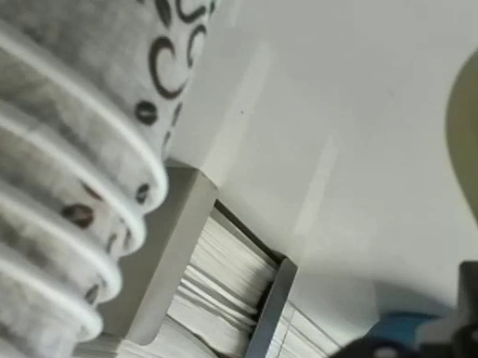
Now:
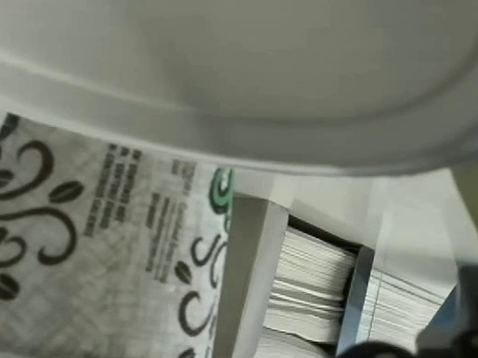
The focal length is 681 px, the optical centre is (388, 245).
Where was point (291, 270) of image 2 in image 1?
[207, 261]
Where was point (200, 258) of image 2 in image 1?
[184, 11]
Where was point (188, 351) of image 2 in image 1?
[151, 107]
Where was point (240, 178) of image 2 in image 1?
[177, 127]
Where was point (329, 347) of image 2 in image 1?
out of view
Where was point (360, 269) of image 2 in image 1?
[279, 283]
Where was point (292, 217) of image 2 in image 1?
[219, 201]
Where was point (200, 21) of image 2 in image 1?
out of view
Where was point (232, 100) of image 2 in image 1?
out of view
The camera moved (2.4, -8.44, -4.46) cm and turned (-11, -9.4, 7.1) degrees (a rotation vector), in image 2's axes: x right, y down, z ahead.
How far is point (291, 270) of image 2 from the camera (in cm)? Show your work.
Match in image 1: (207, 261)
Lens distortion: small
Corrected for the turn = (207, 261) rotated by (11, 9.4, -7.1) degrees = (317, 146)
Parallax in y = 146 - 270 = -124 px
Pixels from centre = 146 - 245 = -99 px
Depth = (focal length * move down - pixels from centre * move ahead) / parallax = (681 * (-8.44) - (-99) * (-4.46)) / (-124) = (-5747.64 - 441.54) / (-124) = -6189.18 / (-124) = 49.9 cm
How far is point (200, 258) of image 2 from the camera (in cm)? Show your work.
Match in image 1: (184, 11)
Lens distortion: small
Corrected for the turn = (184, 11) rotated by (11, 9.4, -7.1) degrees = (253, -112)
Parallax in y = -112 - 258 = -370 px
Pixels from centre = -112 - 245 = -357 px
Depth = (focal length * move down - pixels from centre * move ahead) / parallax = (681 * (-8.44) - (-357) * (-4.46)) / (-370) = (-5747.64 - 1592.22) / (-370) = -7339.86 / (-370) = 19.8 cm
